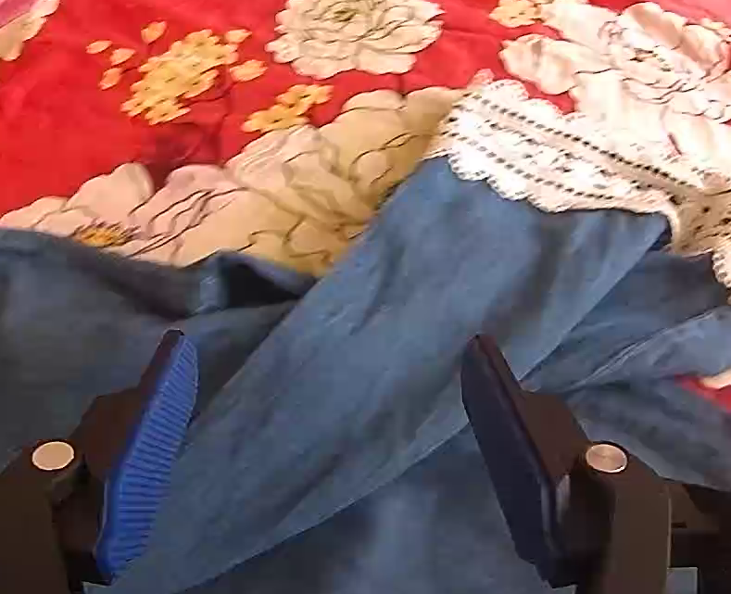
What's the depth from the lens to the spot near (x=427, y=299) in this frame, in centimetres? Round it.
19
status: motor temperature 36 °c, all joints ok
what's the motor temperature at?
36 °c
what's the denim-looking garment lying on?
it's lying on a red fabric with big flowers on it.
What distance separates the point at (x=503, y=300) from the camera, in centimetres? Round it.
19
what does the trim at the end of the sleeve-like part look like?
white lace with scalloped edges and small holes
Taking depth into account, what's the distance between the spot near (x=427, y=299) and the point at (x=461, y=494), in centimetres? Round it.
7
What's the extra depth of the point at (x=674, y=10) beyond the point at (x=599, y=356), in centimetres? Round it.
14
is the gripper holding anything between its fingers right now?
no, its fingers are open and not gripping anything.
